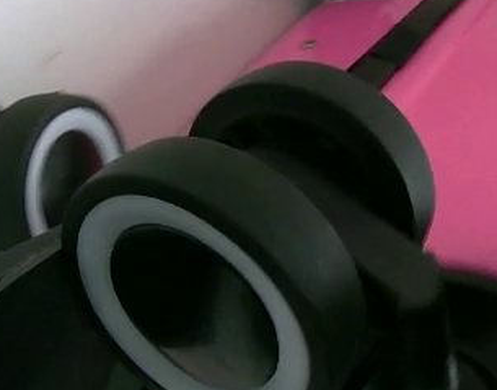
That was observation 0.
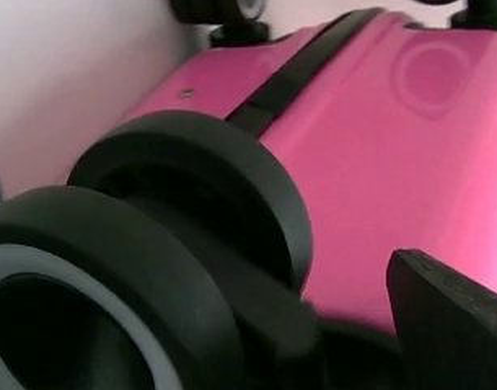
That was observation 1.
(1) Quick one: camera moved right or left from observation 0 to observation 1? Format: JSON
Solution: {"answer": "right"}
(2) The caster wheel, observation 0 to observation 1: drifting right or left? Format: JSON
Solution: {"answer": "left"}
